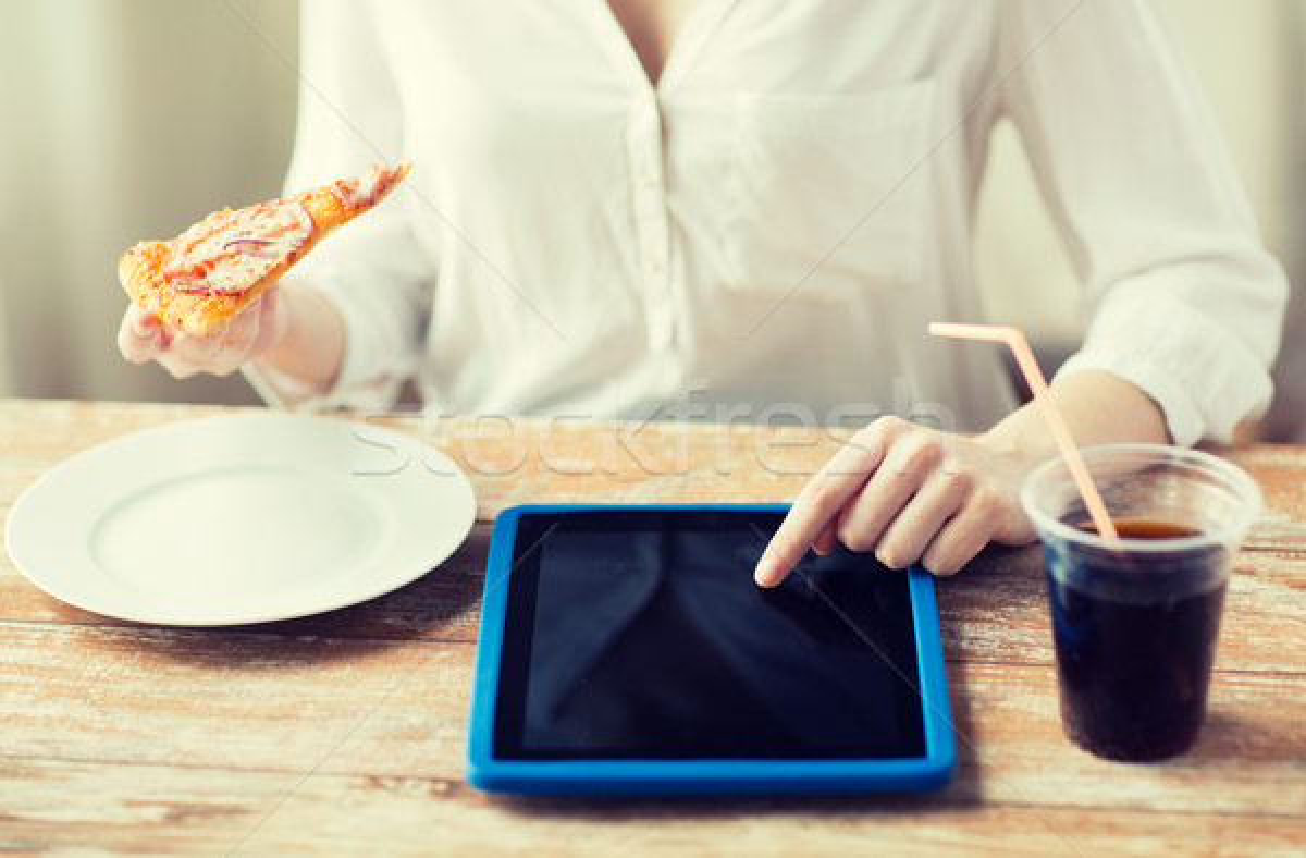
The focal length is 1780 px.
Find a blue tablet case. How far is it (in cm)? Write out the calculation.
Location: (701, 763)
Edges: (479, 641), (950, 737)
Size in the image = √((950 − 479)² + (737 − 641)²) = 481 px
Actual size ≈ 18.9 cm
Depth = focal length × actual size / size in the image = 1780 × 18.9 / 481 = 69.9 cm
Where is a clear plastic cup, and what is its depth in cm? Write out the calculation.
Location: (1139, 591)
Edges: (1124, 758), (1152, 445)
Size in the image = √((1152 − 1124)² + (758 − 445)²) = 314 px
Actual size ≈ 12.4 cm
Depth = focal length × actual size / size in the image = 1780 × 12.4 / 314 = 70.3 cm
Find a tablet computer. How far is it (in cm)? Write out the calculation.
Location: (699, 658)
Edges: (482, 636), (943, 689)
Size in the image = √((943 − 482)² + (689 − 636)²) = 464 px
Actual size ≈ 19.8 cm
Depth = focal length × actual size / size in the image = 1780 × 19.8 / 464 = 76.0 cm
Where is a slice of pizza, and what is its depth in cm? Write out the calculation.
Location: (242, 251)
Edges: (138, 303), (410, 166)
Size in the image = √((410 − 138)² + (303 − 166)²) = 305 px
Actual size ≈ 16.0 cm
Depth = focal length × actual size / size in the image = 1780 × 16.0 / 305 = 93.4 cm
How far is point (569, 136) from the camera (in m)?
1.137
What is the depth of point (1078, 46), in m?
1.090
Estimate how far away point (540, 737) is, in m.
0.722
